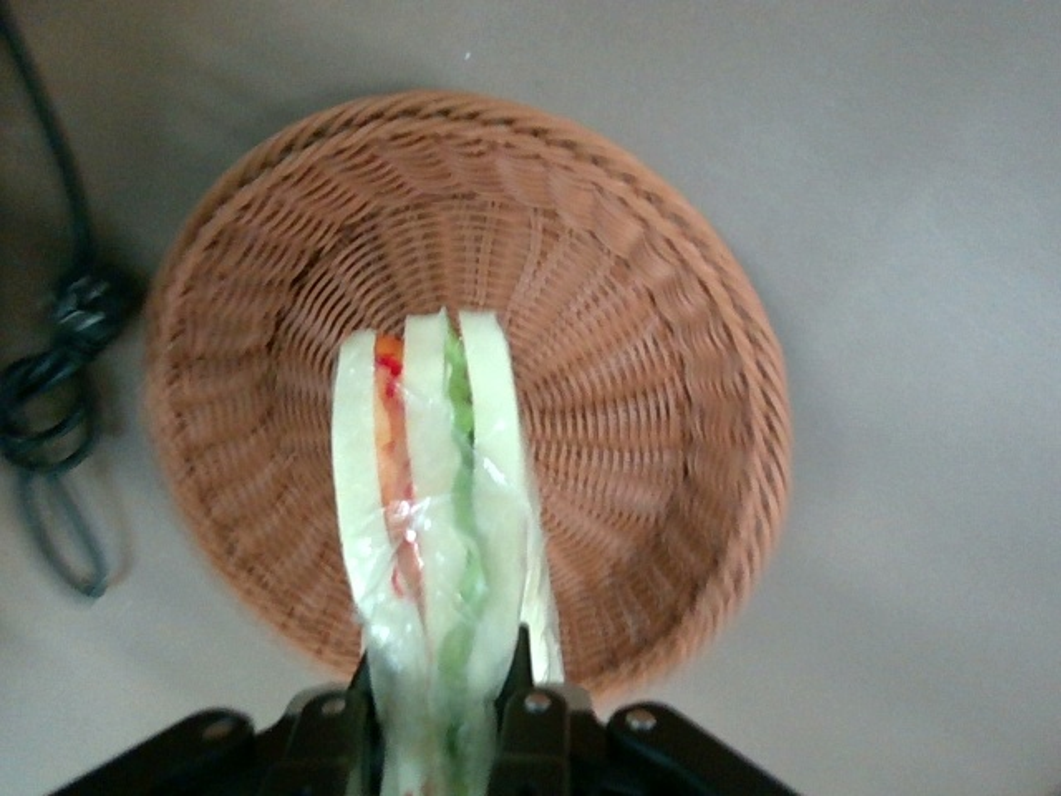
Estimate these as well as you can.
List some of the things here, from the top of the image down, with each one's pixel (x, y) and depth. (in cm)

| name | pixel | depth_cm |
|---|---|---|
| brown wicker basket | [650, 372] | 29.8 |
| black cable | [48, 408] | 37.6 |

